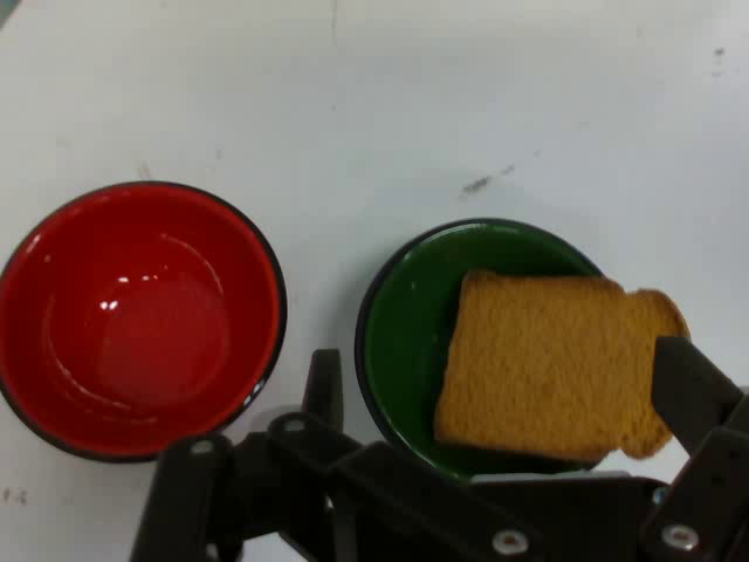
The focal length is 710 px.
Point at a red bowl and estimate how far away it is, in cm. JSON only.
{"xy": [141, 317], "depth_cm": 42.8}
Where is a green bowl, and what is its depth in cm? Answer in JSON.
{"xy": [404, 317], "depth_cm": 41.2}
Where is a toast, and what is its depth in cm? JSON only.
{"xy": [551, 364], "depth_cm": 37.9}
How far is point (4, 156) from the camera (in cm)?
46.8
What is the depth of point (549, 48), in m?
0.52
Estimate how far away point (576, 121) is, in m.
0.50
